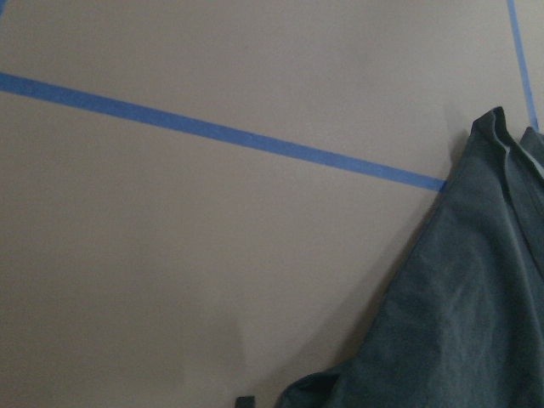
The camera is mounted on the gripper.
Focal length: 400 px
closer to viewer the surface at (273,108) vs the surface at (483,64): the surface at (273,108)
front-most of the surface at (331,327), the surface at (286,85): the surface at (331,327)
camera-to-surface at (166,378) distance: 18.2 cm
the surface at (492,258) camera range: 26.6 cm
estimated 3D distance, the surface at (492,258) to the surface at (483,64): 17.5 cm
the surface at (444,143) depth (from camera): 29.2 cm
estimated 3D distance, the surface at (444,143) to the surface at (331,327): 16.5 cm
